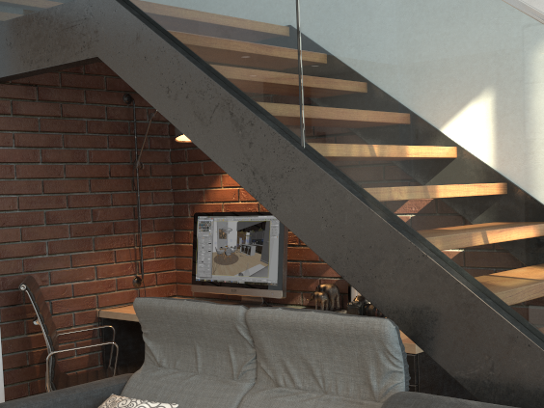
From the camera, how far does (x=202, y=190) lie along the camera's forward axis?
17.0 ft

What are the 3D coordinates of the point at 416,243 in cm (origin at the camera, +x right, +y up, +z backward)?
(46, -13, -273)

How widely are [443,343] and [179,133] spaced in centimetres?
238

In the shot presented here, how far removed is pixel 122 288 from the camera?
5076 mm

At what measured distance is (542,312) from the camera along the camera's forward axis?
2467 mm

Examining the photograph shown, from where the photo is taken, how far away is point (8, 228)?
456 centimetres

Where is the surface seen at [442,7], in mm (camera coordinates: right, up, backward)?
(528, 609, -2670)

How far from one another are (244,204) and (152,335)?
1596 mm

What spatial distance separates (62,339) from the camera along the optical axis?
4.76 meters

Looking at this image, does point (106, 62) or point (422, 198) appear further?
point (106, 62)

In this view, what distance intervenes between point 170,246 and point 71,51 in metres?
1.71

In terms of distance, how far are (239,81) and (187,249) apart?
217 cm

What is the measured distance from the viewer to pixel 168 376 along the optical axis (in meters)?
3.33

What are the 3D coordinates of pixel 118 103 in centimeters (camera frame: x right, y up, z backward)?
(-90, 58, -508)

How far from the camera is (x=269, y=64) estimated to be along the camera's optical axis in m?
3.18

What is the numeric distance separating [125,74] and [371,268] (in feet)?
4.87

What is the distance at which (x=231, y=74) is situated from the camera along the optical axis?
3315mm

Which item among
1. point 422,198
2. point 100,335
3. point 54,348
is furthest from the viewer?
point 100,335

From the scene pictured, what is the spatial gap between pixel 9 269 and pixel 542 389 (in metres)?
3.03

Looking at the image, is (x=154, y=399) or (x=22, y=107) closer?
(x=154, y=399)

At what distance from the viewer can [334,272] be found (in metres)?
4.50

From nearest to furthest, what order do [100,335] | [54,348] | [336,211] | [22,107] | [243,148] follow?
[336,211] < [243,148] < [54,348] < [22,107] < [100,335]

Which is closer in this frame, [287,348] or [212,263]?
[287,348]
